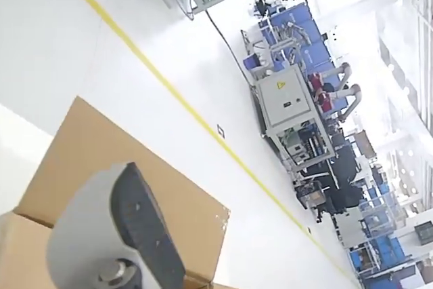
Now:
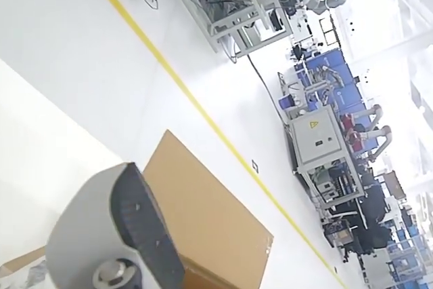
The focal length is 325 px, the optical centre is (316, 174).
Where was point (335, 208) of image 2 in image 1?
[306, 170]
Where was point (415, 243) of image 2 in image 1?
[386, 200]
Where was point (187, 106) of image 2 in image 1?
[139, 69]
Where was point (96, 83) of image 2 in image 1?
[30, 46]
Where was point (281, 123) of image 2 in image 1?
[246, 84]
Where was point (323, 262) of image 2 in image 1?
[297, 224]
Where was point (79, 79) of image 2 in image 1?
[10, 43]
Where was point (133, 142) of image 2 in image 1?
hidden
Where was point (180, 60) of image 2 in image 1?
[128, 17]
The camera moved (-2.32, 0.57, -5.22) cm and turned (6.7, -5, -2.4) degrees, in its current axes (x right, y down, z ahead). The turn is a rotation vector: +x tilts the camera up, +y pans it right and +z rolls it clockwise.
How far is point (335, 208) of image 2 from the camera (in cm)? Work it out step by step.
Match in image 1: (306, 170)
Lens distortion: small
Without the rotation = (306, 170) rotated by (-6.7, 5, 2.4) degrees = (334, 208)
Shift in x = 334 − 335 = -1 px, too small to triangulate
Depth by eye ≈ 536.0 cm
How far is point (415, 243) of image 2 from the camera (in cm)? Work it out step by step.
Match in image 1: (386, 200)
Lens distortion: small
Without the rotation = (386, 200) rotated by (-6.7, 5, 2.4) degrees = (416, 244)
Shift in x = 416 − 415 = 1 px, too small to triangulate
Depth by eye ≈ 635.8 cm
